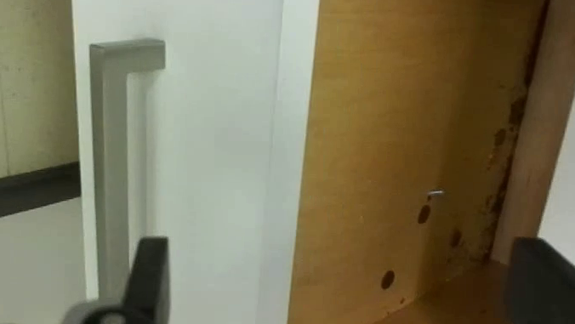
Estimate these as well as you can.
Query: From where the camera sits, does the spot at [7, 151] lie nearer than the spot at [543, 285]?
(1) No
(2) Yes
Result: 1
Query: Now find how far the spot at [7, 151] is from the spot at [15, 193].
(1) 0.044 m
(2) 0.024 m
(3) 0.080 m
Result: 3
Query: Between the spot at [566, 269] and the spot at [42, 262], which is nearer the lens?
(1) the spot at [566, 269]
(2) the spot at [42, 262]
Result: 1
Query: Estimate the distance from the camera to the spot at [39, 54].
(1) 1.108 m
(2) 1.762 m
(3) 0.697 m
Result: 1
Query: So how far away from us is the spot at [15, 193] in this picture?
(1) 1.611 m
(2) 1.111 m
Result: 2
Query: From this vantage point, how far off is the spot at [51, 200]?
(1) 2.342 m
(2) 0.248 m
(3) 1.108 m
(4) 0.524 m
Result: 3
